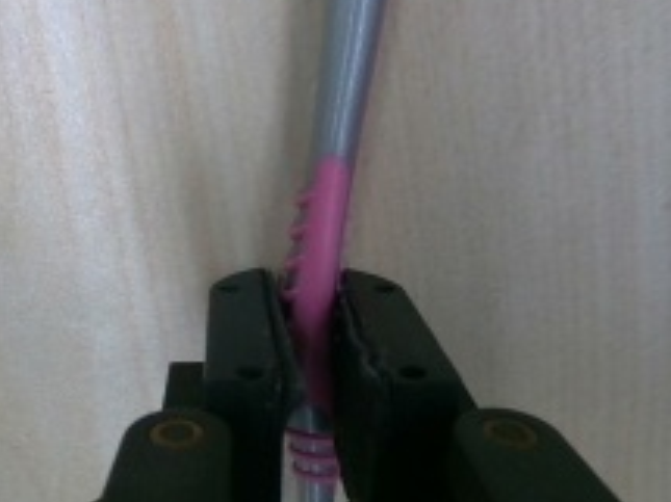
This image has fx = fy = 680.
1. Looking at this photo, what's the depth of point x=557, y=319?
Roughly 11.3cm.
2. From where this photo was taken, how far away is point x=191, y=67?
Roughly 9.6cm.
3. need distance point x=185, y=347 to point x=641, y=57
Roughly 8.0cm.
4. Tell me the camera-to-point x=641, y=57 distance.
Roughly 10.4cm.
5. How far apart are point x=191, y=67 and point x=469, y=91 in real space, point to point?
Roughly 4.0cm.
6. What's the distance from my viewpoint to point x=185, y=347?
Roughly 10.7cm.
